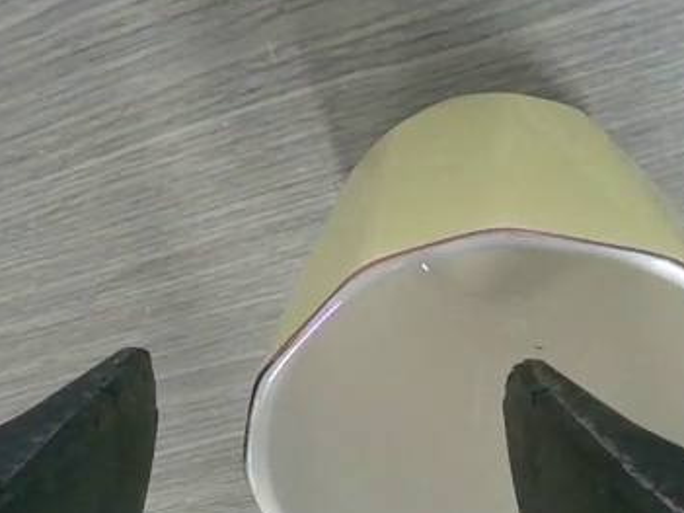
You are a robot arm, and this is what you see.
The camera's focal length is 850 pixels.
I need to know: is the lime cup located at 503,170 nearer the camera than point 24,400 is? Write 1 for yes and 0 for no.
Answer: 1
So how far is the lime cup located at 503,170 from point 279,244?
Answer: around 11.3 cm
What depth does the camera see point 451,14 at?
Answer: around 21.0 cm
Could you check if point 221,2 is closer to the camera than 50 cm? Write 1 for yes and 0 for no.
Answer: 1
